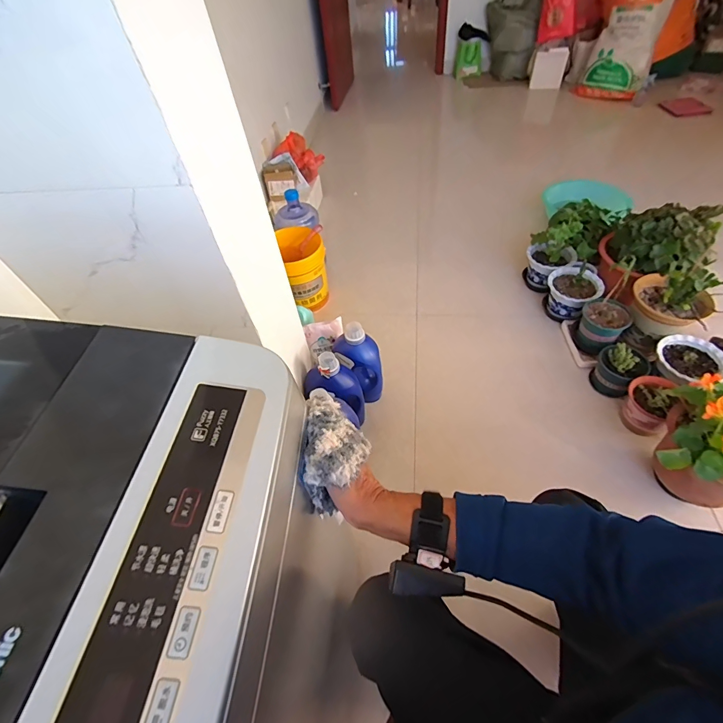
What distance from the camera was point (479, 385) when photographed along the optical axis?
1.35 m

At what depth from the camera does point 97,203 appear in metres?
0.59

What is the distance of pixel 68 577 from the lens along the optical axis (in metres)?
0.24

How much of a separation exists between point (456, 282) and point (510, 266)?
25.5cm

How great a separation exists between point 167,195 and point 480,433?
1.06m

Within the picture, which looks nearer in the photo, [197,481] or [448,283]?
[197,481]

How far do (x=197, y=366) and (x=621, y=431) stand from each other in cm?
130.8

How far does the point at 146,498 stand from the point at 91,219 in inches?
22.20

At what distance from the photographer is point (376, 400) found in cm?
128.9

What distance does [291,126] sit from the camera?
236.7 cm

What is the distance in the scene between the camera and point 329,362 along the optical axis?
1.06 metres

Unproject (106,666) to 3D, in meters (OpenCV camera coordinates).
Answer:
(-0.147, 0.175, 0.217)

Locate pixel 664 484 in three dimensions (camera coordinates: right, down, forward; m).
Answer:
(0.831, 0.337, 1.034)

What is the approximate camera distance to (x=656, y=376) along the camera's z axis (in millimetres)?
1164

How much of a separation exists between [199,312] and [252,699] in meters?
0.66

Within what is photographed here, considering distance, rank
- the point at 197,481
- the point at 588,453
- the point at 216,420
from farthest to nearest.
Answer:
1. the point at 588,453
2. the point at 216,420
3. the point at 197,481

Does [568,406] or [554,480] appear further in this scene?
[568,406]

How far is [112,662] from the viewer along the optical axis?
21.8cm

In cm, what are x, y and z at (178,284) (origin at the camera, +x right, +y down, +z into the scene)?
(-34.7, -14.6, 71.4)

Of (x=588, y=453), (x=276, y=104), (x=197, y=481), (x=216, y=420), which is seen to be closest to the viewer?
(x=197, y=481)

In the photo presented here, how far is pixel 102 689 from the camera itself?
21.2 centimetres

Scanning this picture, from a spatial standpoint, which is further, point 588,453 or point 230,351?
point 588,453

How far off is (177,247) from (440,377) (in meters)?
0.97
